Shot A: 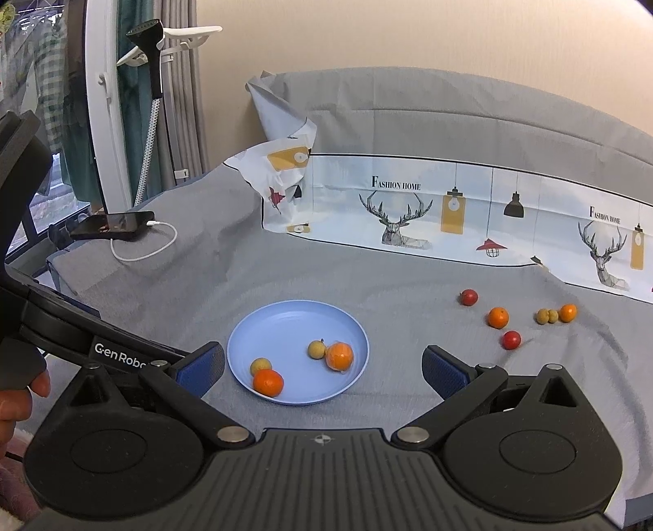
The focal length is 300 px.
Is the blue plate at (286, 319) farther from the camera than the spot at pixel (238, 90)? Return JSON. {"estimate": false}
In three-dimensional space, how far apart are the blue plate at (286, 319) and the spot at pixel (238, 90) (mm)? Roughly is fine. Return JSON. {"estimate_mm": 898}
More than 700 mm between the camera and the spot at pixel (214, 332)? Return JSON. {"estimate": false}
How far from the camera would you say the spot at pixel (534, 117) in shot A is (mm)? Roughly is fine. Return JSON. {"estimate_mm": 549}
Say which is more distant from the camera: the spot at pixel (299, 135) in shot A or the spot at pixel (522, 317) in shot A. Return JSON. {"estimate": "spot at pixel (299, 135) in shot A"}
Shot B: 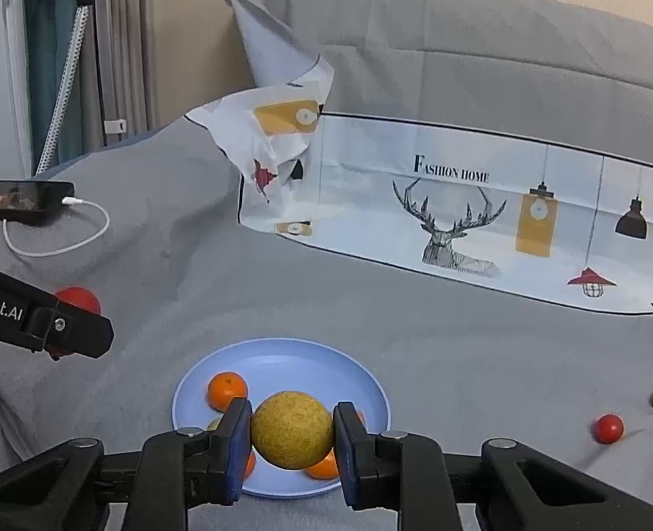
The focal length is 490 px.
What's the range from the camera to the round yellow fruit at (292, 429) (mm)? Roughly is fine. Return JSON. {"estimate_mm": 119}
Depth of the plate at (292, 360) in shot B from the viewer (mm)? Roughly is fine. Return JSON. {"estimate_mm": 497}
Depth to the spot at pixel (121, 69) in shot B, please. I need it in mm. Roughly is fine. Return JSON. {"estimate_mm": 1003}
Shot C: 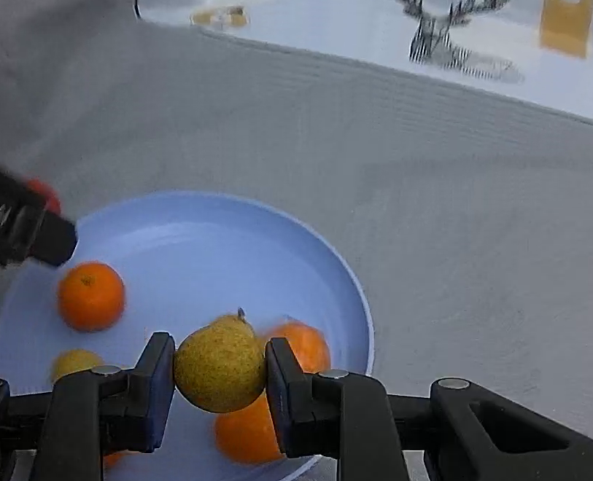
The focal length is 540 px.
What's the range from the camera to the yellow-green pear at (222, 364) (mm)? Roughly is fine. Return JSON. {"estimate_mm": 122}
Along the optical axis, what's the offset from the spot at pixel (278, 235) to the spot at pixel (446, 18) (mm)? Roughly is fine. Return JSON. {"estimate_mm": 244}
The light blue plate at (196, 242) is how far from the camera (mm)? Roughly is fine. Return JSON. {"estimate_mm": 324}
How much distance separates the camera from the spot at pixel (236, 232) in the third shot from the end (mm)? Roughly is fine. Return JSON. {"estimate_mm": 599}
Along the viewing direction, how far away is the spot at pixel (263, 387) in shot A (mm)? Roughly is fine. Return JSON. {"estimate_mm": 344}
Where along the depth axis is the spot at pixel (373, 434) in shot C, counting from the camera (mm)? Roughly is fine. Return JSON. {"estimate_mm": 79}
